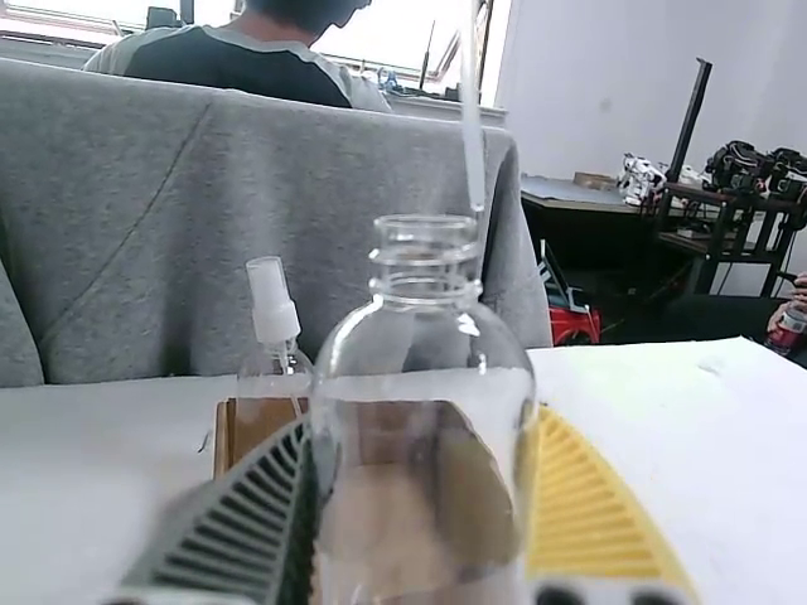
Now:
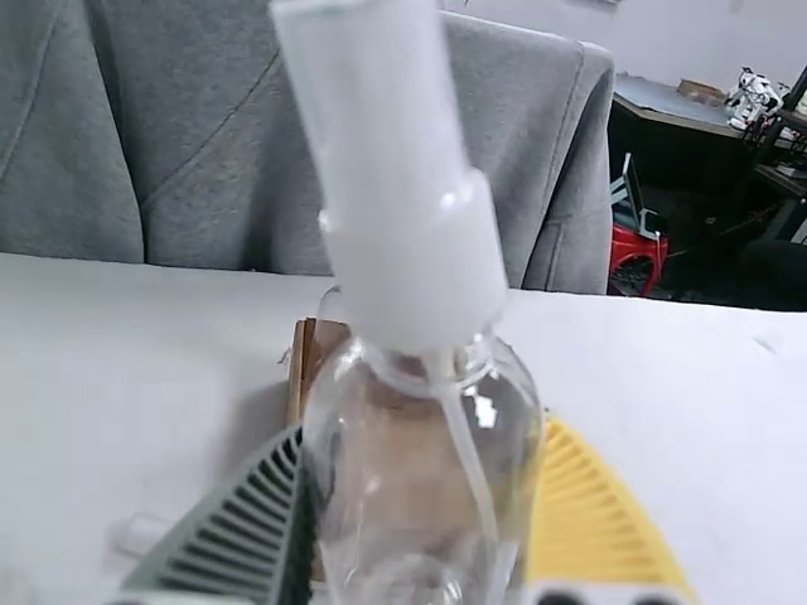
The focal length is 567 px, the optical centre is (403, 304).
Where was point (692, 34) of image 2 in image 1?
[574, 133]
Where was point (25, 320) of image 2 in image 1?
out of view
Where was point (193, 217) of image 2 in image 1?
[100, 348]
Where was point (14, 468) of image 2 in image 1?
out of view
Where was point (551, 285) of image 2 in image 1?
hidden
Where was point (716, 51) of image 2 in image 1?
[598, 144]
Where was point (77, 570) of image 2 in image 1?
out of view
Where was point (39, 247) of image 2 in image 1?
out of view
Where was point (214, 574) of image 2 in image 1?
on the gripper
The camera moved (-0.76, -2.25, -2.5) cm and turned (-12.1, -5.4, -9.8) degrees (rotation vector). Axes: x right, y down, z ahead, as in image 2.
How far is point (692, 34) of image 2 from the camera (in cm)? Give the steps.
Match in image 1: (574, 133)
Lens distortion: small
Corrected for the turn = (574, 133) rotated by (12.1, 5.4, 9.8) degrees = (694, 24)
Shift in y = 24 - 34 = -10 px
Pixels from centre = 24 - 304 = -280 px
Depth = (focal length × move down - pixels from centre × move ahead) / shift = (567 × (-2.25) - (-280) × (-2.5)) / (-10) = (-1275.75 - 700) / (-10) = -1975.75 / (-10) = 197.6 cm
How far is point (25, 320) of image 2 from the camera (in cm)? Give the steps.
Match in image 1: out of view, so can't triangulate
Depth ≈ 37.1 cm
